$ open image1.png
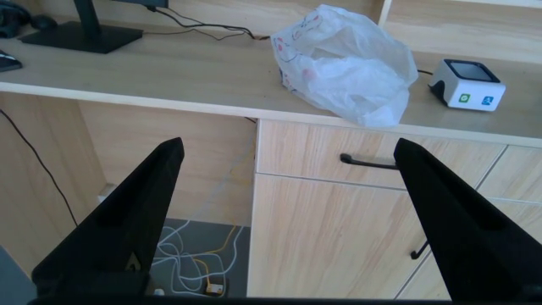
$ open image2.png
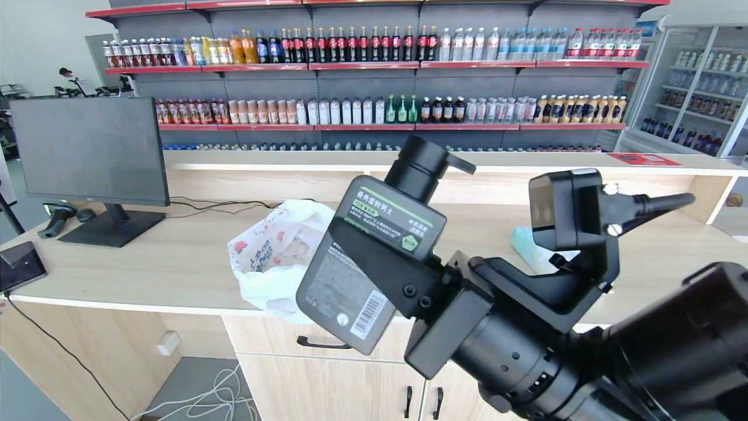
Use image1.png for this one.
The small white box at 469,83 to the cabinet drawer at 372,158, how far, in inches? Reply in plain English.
The real-world distance between the small white box at 469,83 and the cabinet drawer at 372,158 is approximately 9.2 inches.
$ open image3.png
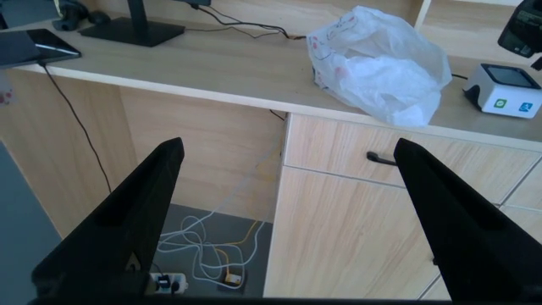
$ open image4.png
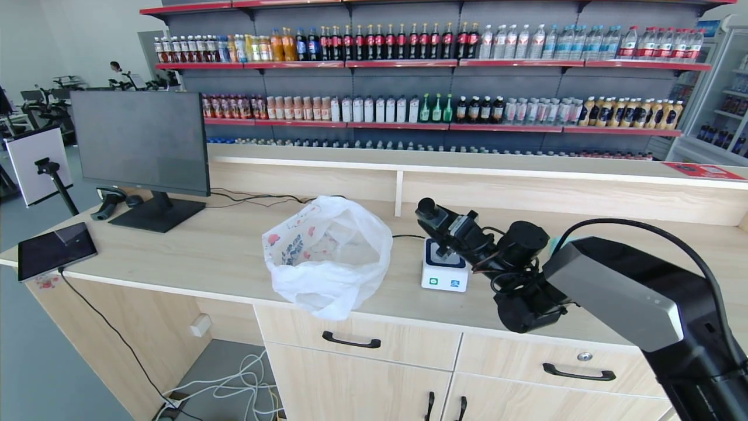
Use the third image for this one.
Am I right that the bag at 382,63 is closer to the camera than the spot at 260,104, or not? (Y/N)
Y
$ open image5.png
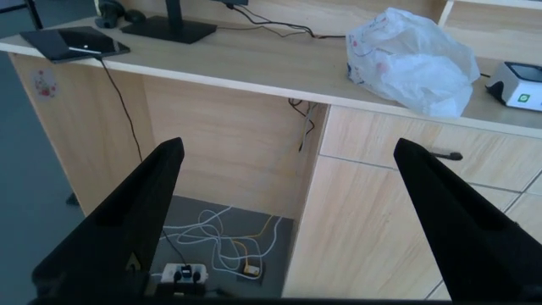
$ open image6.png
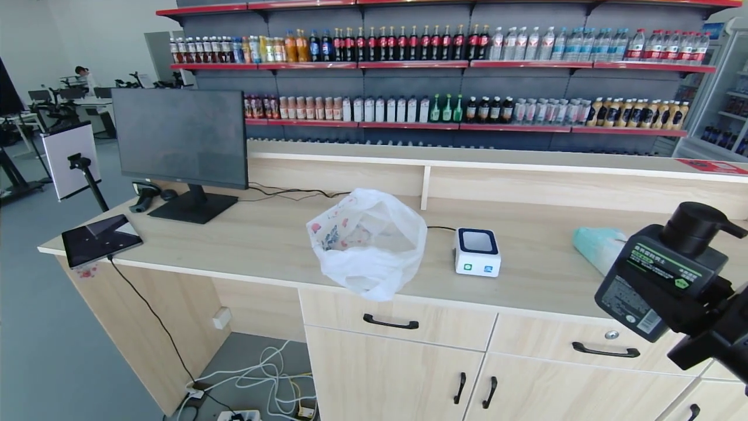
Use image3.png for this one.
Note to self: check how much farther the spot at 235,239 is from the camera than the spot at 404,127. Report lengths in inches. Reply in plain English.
Taking the spot at 404,127 as the reference, the spot at 235,239 is farther away by 32.9 inches.
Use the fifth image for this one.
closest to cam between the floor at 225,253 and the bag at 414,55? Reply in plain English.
In the comparison between the floor at 225,253 and the bag at 414,55, the closer to the camera is the bag.
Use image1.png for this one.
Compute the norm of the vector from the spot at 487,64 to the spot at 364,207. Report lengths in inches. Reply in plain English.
The Euclidean distance from the spot at 487,64 to the spot at 364,207 measures 24.1 inches.
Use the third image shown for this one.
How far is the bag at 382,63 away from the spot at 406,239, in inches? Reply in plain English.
A straight line from the bag at 382,63 to the spot at 406,239 would be 17.1 inches long.
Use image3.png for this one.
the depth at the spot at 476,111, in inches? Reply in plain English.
Looking through the camera, the spot at 476,111 is about 21.7 inches away.
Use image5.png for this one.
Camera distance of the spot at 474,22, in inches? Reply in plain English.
Looking through the camera, the spot at 474,22 is about 33.4 inches away.
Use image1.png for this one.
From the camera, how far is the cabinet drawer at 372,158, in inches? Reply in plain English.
The distance between the lens and the cabinet drawer at 372,158 is 21.0 inches.
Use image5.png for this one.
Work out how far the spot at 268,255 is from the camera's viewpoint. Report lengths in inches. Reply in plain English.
From where the picture was taken, the spot at 268,255 is about 50.8 inches away.
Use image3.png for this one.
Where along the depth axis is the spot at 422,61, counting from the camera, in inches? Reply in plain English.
Seen from the camera, the spot at 422,61 lies at a depth of 22.8 inches.
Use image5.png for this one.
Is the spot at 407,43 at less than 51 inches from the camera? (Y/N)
Y
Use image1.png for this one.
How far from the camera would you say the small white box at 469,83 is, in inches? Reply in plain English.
The distance between the lens and the small white box at 469,83 is 20.9 inches.
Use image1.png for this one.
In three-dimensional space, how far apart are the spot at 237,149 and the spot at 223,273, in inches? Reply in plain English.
The straight-line distance between the spot at 237,149 and the spot at 223,273 is 21.5 inches.
